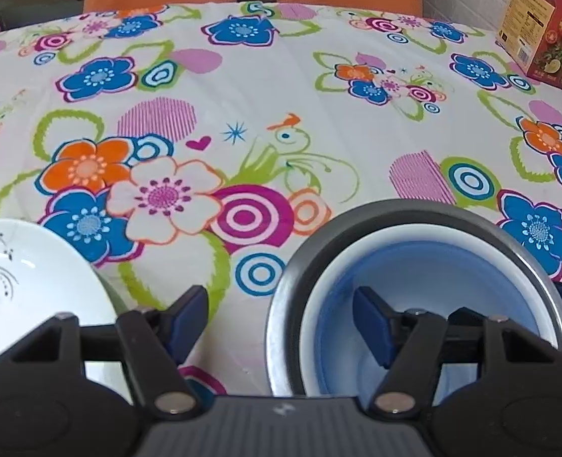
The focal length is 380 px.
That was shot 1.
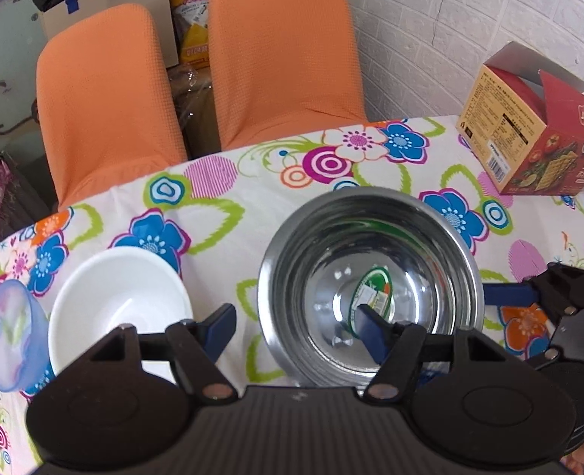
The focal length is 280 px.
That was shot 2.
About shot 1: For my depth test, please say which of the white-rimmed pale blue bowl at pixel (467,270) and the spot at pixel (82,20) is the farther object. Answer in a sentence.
Checking the white-rimmed pale blue bowl at pixel (467,270) against the spot at pixel (82,20), the farther from the camera turns out to be the spot at pixel (82,20).

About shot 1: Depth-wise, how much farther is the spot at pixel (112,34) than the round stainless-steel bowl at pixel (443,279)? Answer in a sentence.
From the camera, the spot at pixel (112,34) is more distant than the round stainless-steel bowl at pixel (443,279) by 19.6 centimetres.

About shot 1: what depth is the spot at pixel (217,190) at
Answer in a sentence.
Relative to the camera, the spot at pixel (217,190) sits at a depth of 23.0 centimetres.

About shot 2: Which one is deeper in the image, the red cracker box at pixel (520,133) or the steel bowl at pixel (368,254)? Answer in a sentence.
For the steel bowl at pixel (368,254) versus the red cracker box at pixel (520,133), the deeper object is the red cracker box.

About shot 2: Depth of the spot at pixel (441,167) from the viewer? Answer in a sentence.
In camera coordinates, the spot at pixel (441,167) has a depth of 27.9 centimetres.

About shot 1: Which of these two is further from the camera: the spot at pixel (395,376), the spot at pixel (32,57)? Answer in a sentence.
Comparing how far the spot at pixel (395,376) and the spot at pixel (32,57) are from the camera, the farther is the spot at pixel (32,57).

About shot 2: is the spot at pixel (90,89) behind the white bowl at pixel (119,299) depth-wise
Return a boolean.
true

